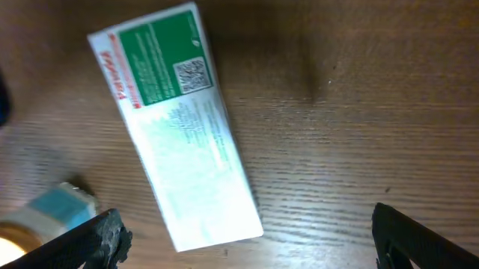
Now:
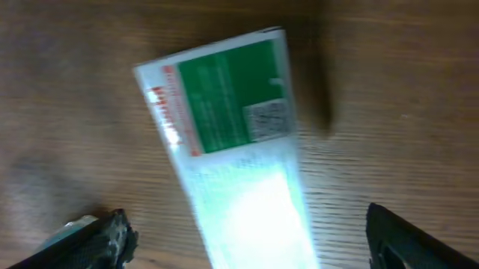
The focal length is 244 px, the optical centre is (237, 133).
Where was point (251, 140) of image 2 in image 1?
[180, 92]
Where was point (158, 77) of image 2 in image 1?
[105, 43]
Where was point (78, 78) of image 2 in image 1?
[57, 61]
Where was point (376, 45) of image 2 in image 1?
[293, 22]
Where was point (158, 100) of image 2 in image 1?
[106, 62]
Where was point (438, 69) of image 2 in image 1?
[349, 39]
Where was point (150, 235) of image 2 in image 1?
[120, 203]
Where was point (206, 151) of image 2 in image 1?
[145, 103]
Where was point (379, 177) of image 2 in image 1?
[315, 141]
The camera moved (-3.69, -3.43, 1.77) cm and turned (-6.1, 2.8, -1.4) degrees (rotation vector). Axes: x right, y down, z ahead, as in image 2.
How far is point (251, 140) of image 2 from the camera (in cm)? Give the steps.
Match in image 1: (180, 92)
Lens distortion: small
Corrected for the turn = (180, 92) rotated by (6.1, -2.8, 1.4) degrees = (167, 62)
Disparity in x = 167 - 251 = -84 px
Pixels from centre = 167 - 237 = -70 px
Depth = (focal length * move right - pixels from centre * move ahead) / disparity = (244 * (-3.69) - (-70) * 1.77) / (-84) = (-900.36 - (-123.9)) / (-84) = -776.46 / (-84) = 9.2 cm
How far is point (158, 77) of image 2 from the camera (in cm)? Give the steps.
Match in image 1: (105, 43)
Lens distortion: small
Corrected for the turn = (105, 43) rotated by (6.1, -2.8, 1.4) degrees = (85, 5)
Disparity in x = 85 - 158 = -73 px
Pixels from centre = 85 - 237 = -152 px
Depth = (focal length * move right - pixels from centre * move ahead) / disparity = (244 * (-3.69) - (-152) * 1.77) / (-73) = (-900.36 - (-269.04)) / (-73) = -631.32 / (-73) = 8.6 cm
